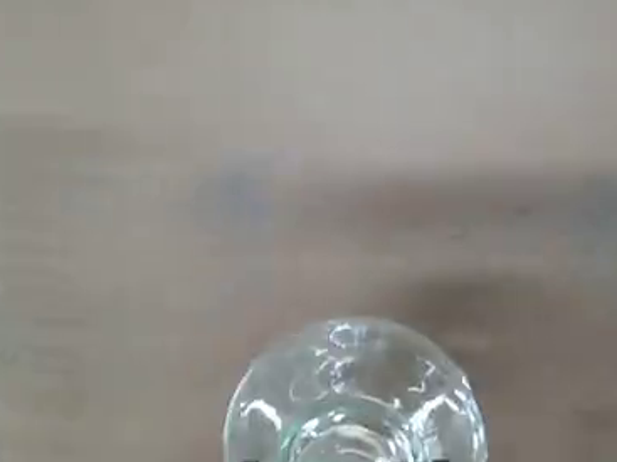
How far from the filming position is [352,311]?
0.36 m

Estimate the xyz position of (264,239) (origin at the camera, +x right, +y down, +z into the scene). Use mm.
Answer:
(-23, 5, 366)

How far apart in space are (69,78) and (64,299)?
0.12 m

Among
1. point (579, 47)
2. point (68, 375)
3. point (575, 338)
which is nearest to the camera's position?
point (579, 47)

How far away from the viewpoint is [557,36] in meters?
0.32

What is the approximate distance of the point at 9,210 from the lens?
0.39 m

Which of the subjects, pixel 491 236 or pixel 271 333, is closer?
pixel 491 236

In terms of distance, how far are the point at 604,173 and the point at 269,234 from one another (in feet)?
0.59

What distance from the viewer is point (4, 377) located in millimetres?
412

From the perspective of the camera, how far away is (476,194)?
33.9cm

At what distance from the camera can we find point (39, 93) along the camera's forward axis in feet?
1.24

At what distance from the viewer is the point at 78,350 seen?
400 millimetres

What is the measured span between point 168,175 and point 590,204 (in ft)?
0.75

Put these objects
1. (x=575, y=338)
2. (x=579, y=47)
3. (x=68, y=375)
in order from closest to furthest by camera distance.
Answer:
(x=579, y=47) < (x=575, y=338) < (x=68, y=375)

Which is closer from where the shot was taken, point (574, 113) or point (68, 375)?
point (574, 113)

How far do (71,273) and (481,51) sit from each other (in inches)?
10.21

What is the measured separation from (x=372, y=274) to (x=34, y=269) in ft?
0.65

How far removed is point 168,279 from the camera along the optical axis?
381mm

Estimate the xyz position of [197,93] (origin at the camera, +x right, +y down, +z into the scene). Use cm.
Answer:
(-5.7, -7.2, 36.1)

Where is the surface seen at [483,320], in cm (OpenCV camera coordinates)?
(9.6, 4.9, 34.8)

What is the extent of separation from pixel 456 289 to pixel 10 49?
0.896 feet

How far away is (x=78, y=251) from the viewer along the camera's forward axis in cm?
38.9

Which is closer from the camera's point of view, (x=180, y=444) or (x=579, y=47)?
(x=579, y=47)
